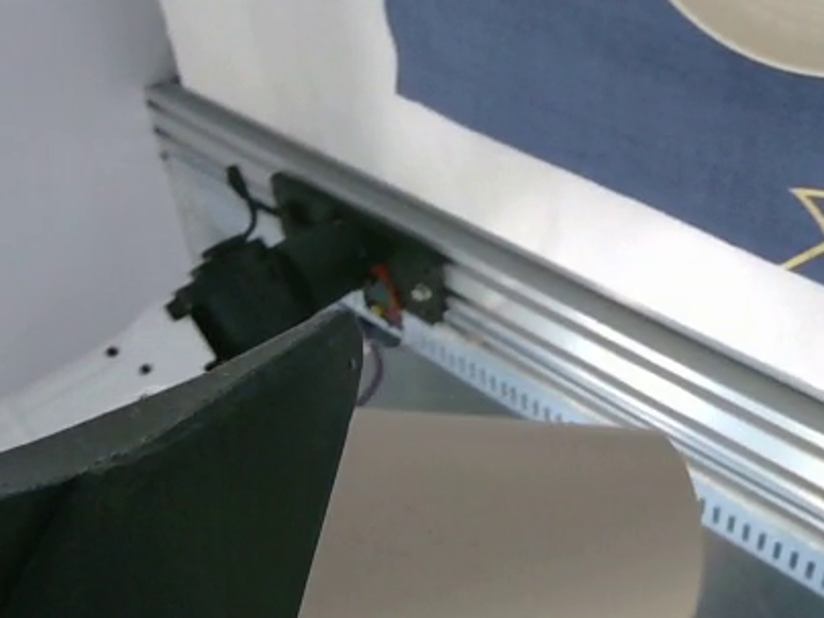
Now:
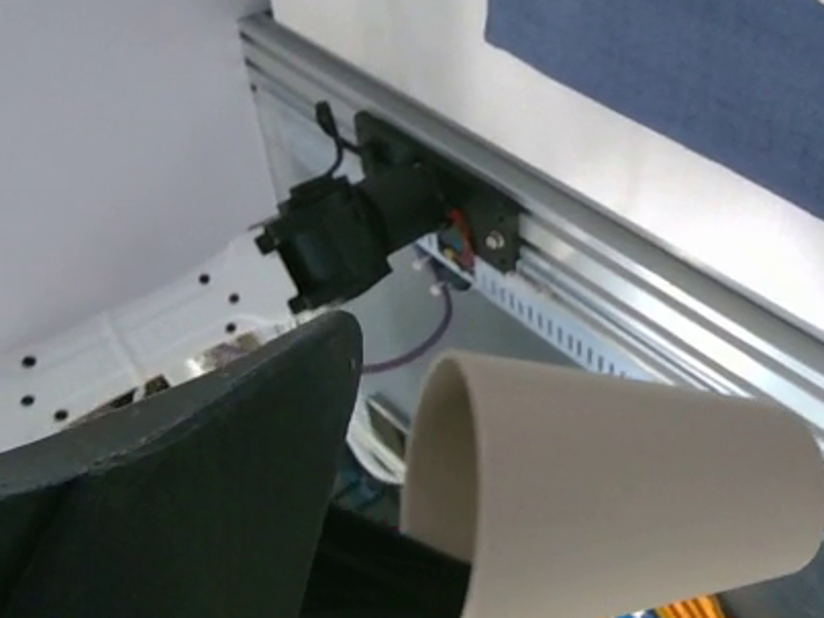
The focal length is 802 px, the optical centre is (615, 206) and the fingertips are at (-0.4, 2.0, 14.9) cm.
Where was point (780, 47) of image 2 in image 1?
[679, 82]
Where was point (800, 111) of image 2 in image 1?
[704, 142]
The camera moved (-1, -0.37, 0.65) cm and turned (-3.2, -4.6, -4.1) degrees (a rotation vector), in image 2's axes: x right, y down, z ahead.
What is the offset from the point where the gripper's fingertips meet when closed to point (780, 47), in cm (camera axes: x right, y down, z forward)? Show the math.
Same point in image 1: (679, 82)
Lens distortion: small
Corrected for the turn = (679, 82) rotated by (3.2, 4.6, 4.1) degrees = (756, 42)
Disparity in x = 756 - 780 = -24 px
Pixels from centre = 756 - 615 = 141 px
Depth = (focal length * move right - pixels from centre * move ahead) / disparity = (802 * (-1) - 141 * 0.65) / (-24) = (-802 - 91.65) / (-24) = -893.65 / (-24) = 37.2 cm
Right of the camera = (x - centre x) * depth / focal length = (780 - 615) * 37.2 / 802 = 7.7 cm
Down from the camera = (y - centre y) * depth / focal length = (47 - 206) * 37.2 / 802 = -7.4 cm
From the fingertips = (right, down, depth) - fingertips = (7.7, -7.4, 37.2) - (-0.4, 2.0, 14.9) = (8.1, -9.4, 22.3) cm
Would the fingertips close on that exact spot? no
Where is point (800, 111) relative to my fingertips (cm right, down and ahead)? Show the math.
Same point in image 1: (704, 142)
Lens distortion: small, but there's too little parallax to triangulate reliably
Estimated depth: about 38.0 cm
Right of the camera = (x - centre x) * depth / focal length = (800 - 615) * 38.0 / 802 = 8.8 cm
Down from the camera = (y - centre y) * depth / focal length = (111 - 206) * 38.0 / 802 = -4.5 cm
From the fingertips = (right, down, depth) - fingertips = (8.8, -4.5, 38.0) - (-0.4, 2.0, 14.9) = (9.2, -6.5, 23.1) cm
Would the fingertips close on that exact spot? no
